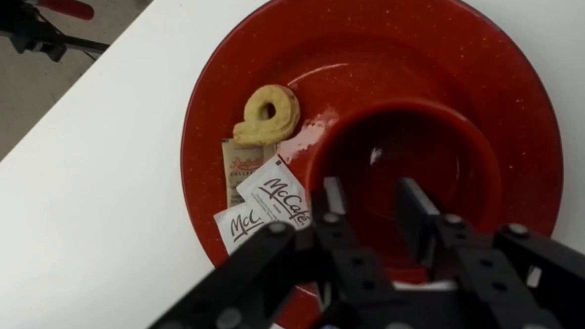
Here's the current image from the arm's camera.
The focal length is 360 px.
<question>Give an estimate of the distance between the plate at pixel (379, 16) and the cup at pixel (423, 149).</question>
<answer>9.2 centimetres</answer>
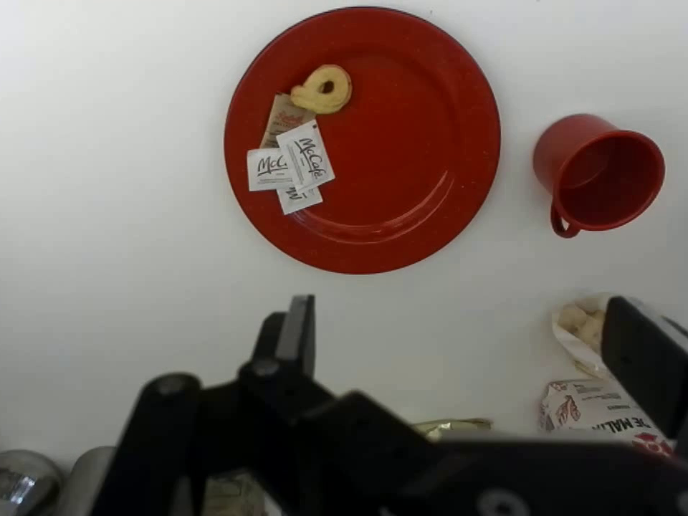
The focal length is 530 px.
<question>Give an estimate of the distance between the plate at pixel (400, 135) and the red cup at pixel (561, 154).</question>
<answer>14.9 centimetres</answer>
